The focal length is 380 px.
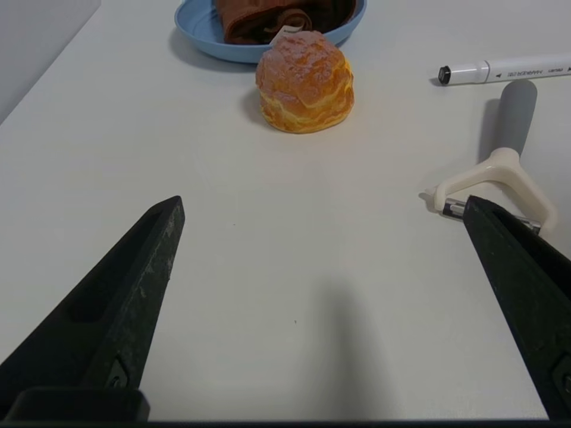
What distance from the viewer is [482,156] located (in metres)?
0.256

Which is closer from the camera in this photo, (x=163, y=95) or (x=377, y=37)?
(x=163, y=95)

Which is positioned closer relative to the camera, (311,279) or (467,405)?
(467,405)

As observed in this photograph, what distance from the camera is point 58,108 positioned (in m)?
0.347

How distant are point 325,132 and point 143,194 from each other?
0.449 ft

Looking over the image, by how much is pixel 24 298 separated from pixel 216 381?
0.122m

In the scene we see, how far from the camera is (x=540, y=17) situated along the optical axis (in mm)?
399

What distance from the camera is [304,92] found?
261 mm

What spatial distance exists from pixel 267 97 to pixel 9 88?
0.873 feet

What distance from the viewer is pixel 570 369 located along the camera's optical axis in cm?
7.5

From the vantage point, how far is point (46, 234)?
0.241m

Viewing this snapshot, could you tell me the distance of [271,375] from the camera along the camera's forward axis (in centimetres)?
16.9

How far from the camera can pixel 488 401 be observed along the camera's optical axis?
0.154m

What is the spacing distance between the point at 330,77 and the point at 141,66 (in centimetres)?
22.7

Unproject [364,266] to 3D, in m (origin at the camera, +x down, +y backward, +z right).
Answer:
(0.028, -0.204, 0.043)

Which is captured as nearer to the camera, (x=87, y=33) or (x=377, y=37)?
(x=377, y=37)

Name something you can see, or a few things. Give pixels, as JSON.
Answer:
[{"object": "towel", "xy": [281, 15]}, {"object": "plate", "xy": [198, 27]}]

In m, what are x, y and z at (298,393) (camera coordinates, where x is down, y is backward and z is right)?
(0.077, -0.163, 0.006)
